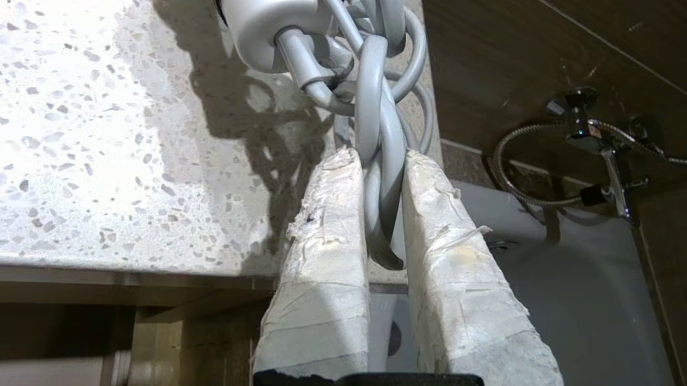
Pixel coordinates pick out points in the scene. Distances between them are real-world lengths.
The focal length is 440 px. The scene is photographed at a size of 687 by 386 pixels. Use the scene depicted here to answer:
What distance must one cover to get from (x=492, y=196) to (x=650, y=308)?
44.5cm

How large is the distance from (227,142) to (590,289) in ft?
2.580

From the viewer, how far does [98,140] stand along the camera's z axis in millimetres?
163

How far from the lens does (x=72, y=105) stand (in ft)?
0.530

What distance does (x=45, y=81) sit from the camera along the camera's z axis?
15.9 cm

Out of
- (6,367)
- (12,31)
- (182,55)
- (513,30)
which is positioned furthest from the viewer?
(6,367)

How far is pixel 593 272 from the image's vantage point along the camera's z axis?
76.7 centimetres

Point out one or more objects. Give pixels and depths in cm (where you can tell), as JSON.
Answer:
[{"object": "handle", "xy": [260, 5], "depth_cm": 11.8}, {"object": "cord", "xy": [375, 94]}]

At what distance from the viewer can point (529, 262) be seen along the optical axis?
78.6cm

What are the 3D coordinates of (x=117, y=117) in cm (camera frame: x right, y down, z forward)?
(-8.8, -2.9, 16.9)

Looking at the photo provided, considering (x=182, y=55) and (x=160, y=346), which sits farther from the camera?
(x=160, y=346)

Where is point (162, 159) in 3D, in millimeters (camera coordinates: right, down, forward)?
(-72, -13, 174)

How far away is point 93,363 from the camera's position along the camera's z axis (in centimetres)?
64.6

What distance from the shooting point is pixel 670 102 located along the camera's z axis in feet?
1.950

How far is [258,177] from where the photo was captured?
19.6cm

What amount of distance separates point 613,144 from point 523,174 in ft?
0.638

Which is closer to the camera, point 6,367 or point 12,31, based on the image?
point 12,31

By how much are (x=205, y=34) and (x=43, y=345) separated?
2.056 feet
